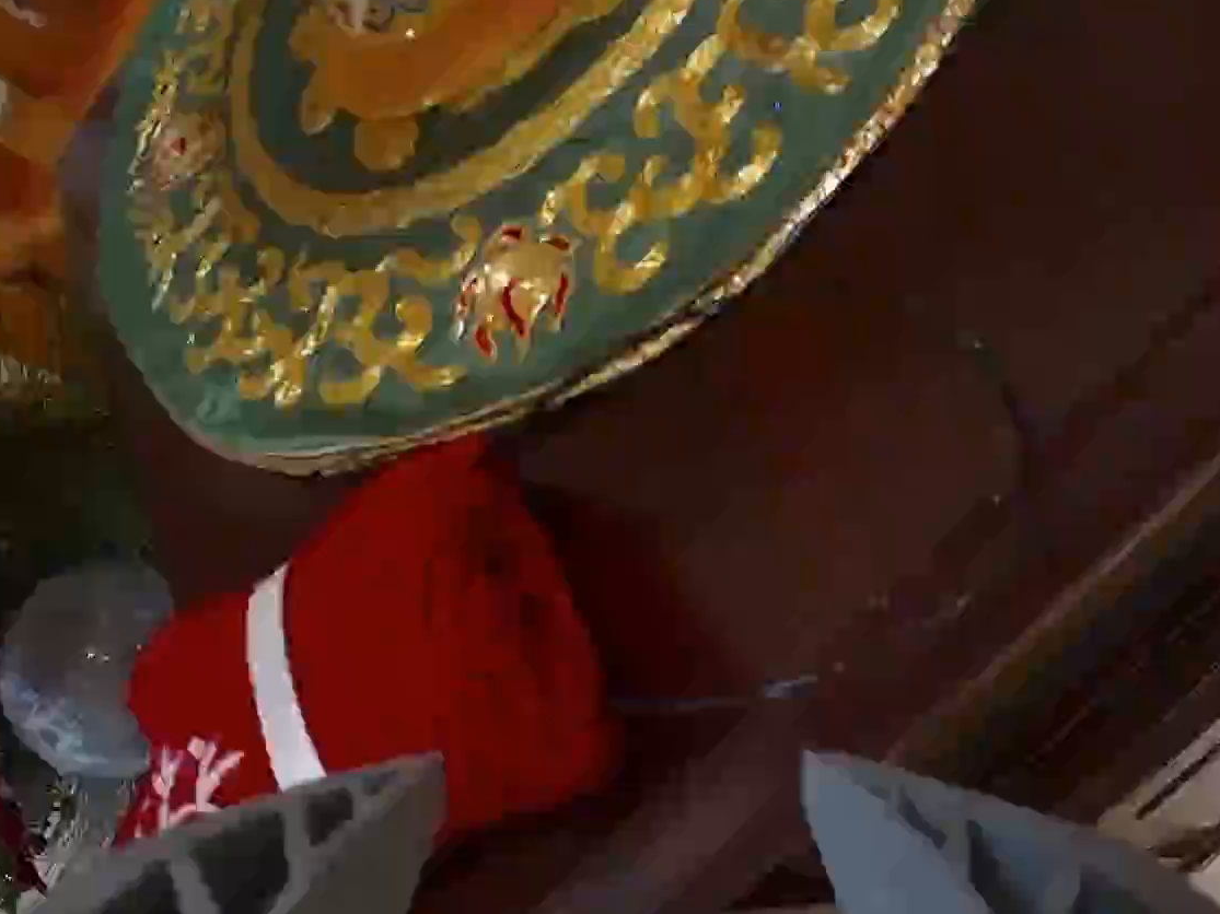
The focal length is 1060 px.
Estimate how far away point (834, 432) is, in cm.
14.4
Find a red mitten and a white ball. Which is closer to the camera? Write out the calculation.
Red mitten: pixel (423, 627), depth ≈ 12.7 cm
White ball: pixel (73, 642), depth ≈ 35.7 cm
Compare the depths: 12.7 < 35.7
Answer: red mitten
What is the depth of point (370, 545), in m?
0.141
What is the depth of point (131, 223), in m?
0.270
